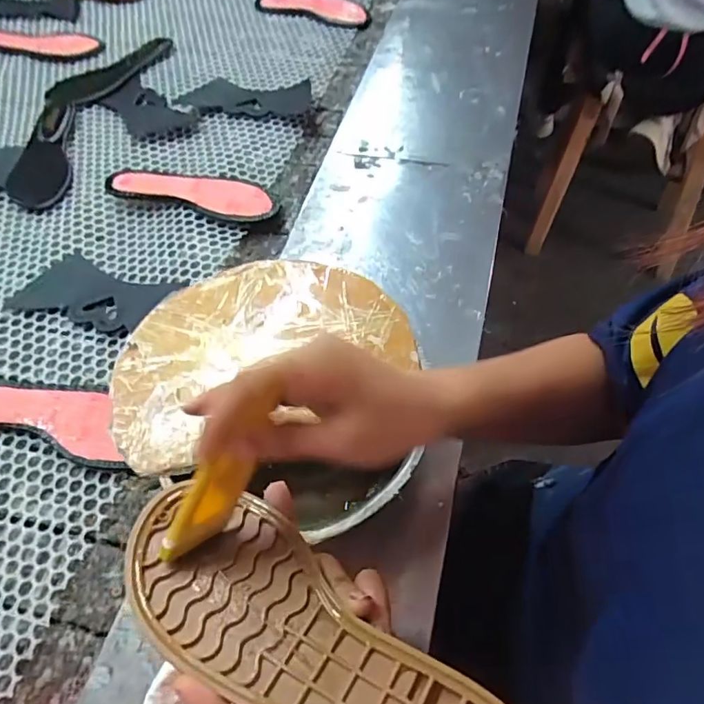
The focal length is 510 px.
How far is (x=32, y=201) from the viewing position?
2.385ft

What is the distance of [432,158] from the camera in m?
0.67

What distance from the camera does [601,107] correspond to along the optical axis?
1.21 m

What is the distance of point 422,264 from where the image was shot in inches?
22.35

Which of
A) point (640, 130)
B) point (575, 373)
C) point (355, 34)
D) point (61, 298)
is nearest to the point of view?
point (575, 373)

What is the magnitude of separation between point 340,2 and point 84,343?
0.76 m

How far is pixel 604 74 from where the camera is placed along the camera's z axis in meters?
1.14

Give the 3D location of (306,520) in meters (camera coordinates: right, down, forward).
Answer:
(-0.034, 0.132, 0.397)

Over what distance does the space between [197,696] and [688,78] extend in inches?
53.44

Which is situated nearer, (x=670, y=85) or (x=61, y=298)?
(x=61, y=298)

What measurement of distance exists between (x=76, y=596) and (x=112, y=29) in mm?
962

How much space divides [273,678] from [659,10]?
126.1 centimetres

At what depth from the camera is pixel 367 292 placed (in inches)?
18.11

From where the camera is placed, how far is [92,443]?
1.643 ft

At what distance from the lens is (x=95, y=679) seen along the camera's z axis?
368 millimetres

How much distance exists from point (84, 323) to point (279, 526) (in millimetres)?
405

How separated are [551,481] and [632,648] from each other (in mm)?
305

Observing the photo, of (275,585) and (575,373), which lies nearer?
(275,585)

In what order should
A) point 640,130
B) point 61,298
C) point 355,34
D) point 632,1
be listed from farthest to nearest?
point 640,130 > point 632,1 > point 355,34 > point 61,298

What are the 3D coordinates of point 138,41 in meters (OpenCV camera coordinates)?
(-0.362, -0.533, 0.956)

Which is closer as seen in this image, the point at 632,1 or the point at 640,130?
the point at 632,1

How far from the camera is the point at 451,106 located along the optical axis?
28.83 inches

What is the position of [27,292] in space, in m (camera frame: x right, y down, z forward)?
(-0.369, -0.067, 0.630)
